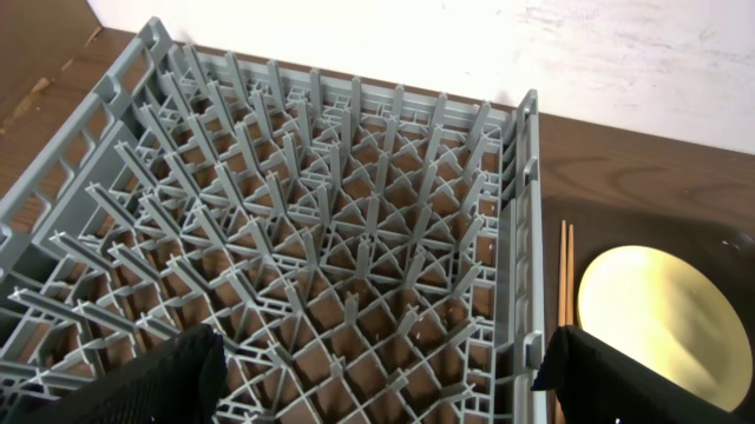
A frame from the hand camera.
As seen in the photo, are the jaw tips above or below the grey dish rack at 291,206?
below
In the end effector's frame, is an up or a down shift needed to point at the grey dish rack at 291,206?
down
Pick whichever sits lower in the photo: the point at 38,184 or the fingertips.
the fingertips
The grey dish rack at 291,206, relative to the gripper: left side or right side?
left
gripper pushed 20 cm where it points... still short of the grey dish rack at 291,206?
yes
